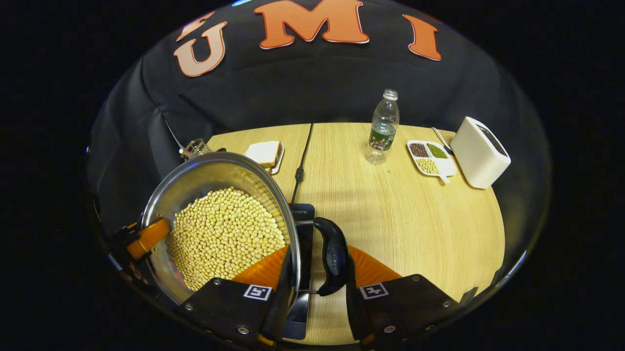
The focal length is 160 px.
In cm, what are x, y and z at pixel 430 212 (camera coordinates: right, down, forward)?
(28.9, 6.0, 30.4)

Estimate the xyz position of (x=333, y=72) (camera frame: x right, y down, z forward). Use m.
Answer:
(0.082, -0.475, 0.417)

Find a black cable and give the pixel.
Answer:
[300, 169]

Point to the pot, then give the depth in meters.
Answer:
(205, 180), 0.204 meters

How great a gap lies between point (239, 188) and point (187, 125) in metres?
0.680

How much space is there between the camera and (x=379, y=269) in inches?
3.56

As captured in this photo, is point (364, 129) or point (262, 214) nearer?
point (262, 214)

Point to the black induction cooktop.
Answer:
[305,229]

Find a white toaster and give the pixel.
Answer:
(480, 151)

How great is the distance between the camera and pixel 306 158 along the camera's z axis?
1.506 ft

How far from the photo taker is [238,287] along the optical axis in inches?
2.65

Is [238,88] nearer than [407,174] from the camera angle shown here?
No

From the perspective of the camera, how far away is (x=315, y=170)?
1.397 ft

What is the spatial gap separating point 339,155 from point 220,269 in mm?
422

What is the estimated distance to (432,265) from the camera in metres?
0.229

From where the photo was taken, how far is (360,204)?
34.7cm

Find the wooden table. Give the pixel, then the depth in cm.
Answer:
[405,219], 30.7 cm

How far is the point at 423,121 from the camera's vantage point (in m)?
0.531

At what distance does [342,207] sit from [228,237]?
0.804 ft

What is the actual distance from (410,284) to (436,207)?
360mm

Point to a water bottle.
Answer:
(383, 129)

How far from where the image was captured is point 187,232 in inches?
7.35

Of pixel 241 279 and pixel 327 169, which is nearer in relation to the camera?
pixel 241 279
